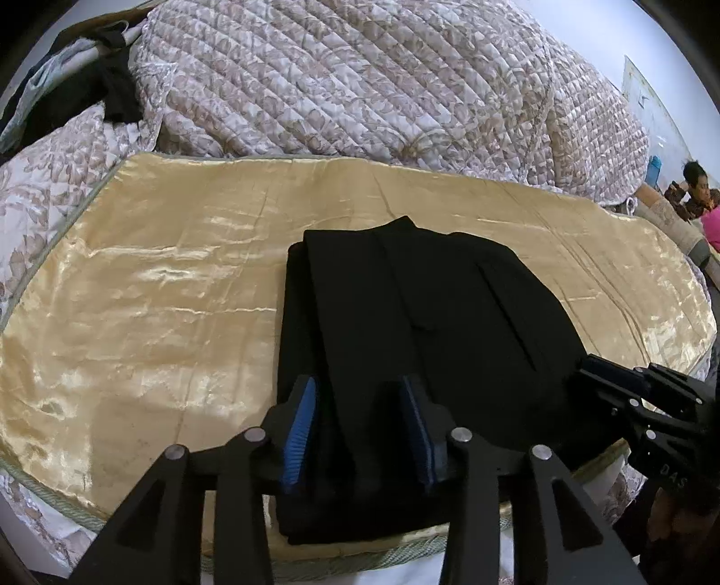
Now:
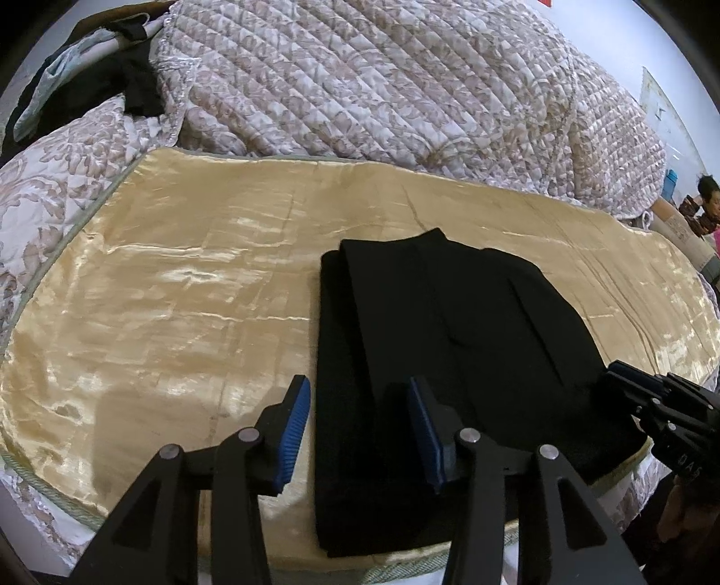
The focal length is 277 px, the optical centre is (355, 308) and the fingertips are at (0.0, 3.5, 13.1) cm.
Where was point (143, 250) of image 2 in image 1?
[122, 252]
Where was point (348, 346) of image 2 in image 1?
[309, 332]
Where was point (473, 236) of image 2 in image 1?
[445, 223]
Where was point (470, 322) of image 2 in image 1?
[433, 305]
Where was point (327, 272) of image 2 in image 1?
[293, 263]
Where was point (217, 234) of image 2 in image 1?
[192, 233]
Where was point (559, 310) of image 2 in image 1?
[535, 294]
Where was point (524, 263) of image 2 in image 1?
[499, 247]
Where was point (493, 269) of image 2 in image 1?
[462, 253]
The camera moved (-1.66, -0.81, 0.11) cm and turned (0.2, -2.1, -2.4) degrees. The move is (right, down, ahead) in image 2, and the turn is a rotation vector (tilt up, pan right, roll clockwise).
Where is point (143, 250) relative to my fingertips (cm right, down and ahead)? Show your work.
Same point in image 1: (122, 252)
Lens distortion: too large to triangulate
Depth ≈ 20.6 cm
Right of the camera ≈ -20.5 cm
Down from the camera ≈ -5.6 cm
From the fingertips = (right, down, depth) - fingertips = (-20.5, -5.6, 20.6) - (0.0, 3.5, 13.1) = (-20.5, -9.1, 7.5) cm
Would the fingertips close on that exact spot? no
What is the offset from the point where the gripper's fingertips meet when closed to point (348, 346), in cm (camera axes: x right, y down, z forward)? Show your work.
Same point in image 1: (309, 332)
Lens distortion: small
Without the rotation = (309, 332) rotated by (-0.2, 2.1, 2.4) degrees = (318, 331)
Shift in x = 318 - 348 = -30 px
Pixels from centre = 318 - 355 = -37 px
Depth = (focal length × move right - pixels from centre × move ahead) / shift = (277 × (-1.66) - (-37) × 0.11) / (-30) = (-459.82 - (-4.07)) / (-30) = -455.75 / (-30) = 15.2 cm
Right of the camera = (x - centre x) × depth / focal length = (348 - 355) × 15.2 / 277 = -0.4 cm
Down from the camera = (y - centre y) × depth / focal length = (346 - 308) × 15.2 / 277 = 2.1 cm
From the fingertips = (right, down, depth) - fingertips = (-0.4, 2.1, 15.2) - (0.0, 3.5, 13.1) = (-0.4, -1.4, 2.1) cm
Would the fingertips close on that exact spot? no
